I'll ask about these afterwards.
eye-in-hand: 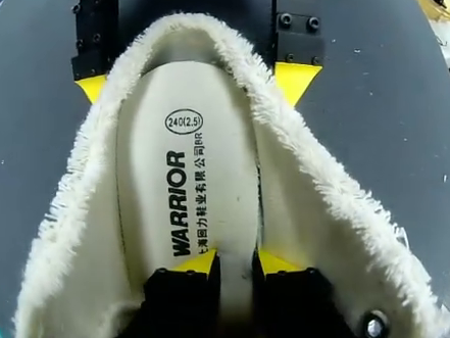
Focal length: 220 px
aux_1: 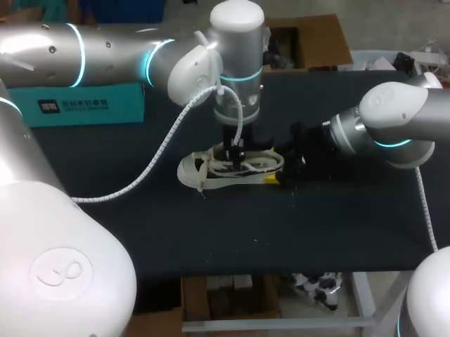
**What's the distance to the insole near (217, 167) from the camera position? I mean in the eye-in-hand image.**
3.8 inches

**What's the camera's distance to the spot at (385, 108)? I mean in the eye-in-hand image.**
4.5 inches

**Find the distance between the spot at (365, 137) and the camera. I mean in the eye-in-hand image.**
4.5 inches

